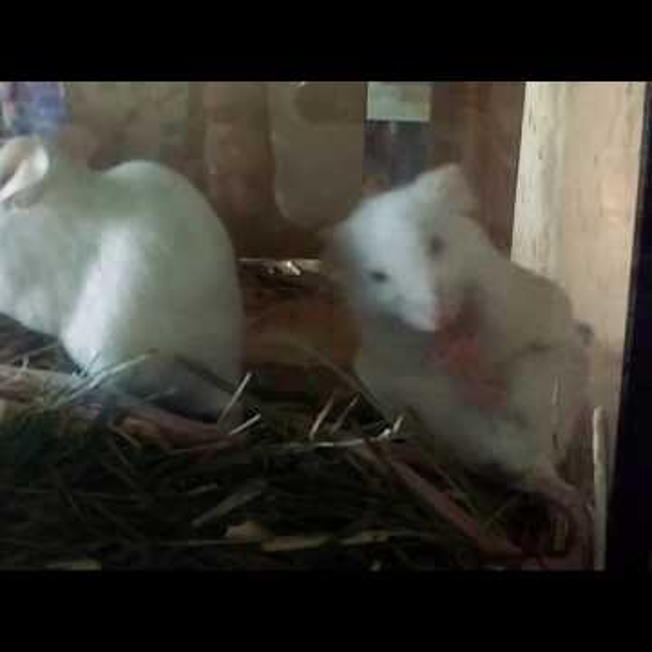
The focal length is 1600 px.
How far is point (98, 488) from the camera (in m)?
0.317
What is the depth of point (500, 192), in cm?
31.9
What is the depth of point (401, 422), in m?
0.323
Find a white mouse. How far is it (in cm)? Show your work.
Pixel: (462, 335)
Edges: (375, 198), (585, 524)
Span in the image = √((585 − 375)² + (524 − 198)²) = 388 px
Actual span ≈ 7.8 cm
Distance = focal length × actual span ÷ span in the image = 1600 × 7.8 ÷ 388 = 32.2 cm
